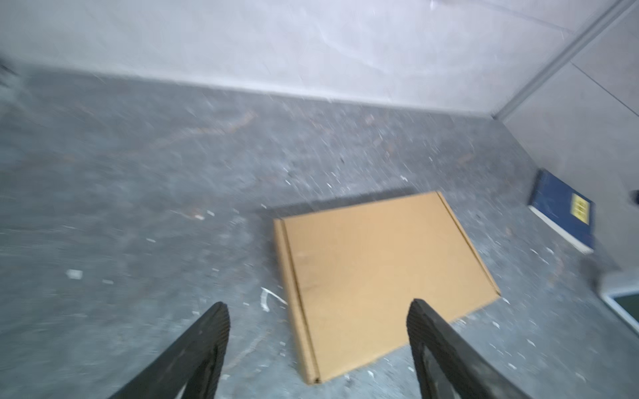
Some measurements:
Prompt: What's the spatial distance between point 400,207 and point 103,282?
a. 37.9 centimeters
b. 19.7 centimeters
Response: a. 37.9 centimeters

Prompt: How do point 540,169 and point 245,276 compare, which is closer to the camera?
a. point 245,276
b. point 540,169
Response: a. point 245,276

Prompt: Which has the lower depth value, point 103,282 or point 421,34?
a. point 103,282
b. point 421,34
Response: a. point 103,282

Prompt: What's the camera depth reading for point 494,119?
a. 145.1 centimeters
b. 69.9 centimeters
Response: b. 69.9 centimeters

